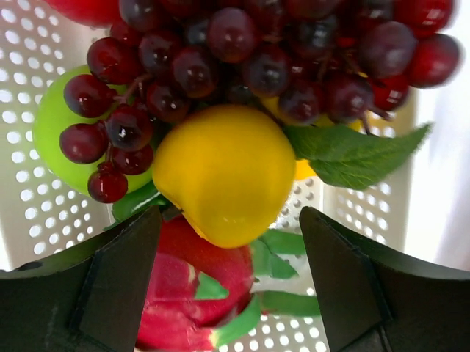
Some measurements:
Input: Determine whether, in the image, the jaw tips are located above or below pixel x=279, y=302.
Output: above
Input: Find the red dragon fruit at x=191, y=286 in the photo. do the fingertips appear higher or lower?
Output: higher
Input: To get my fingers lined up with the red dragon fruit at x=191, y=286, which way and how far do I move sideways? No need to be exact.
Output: left by 2 cm
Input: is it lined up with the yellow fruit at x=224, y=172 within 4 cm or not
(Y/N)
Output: Y
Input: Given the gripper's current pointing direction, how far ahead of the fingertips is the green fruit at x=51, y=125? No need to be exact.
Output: roughly 4 cm
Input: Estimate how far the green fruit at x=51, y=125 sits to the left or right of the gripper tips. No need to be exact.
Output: left by 10 cm
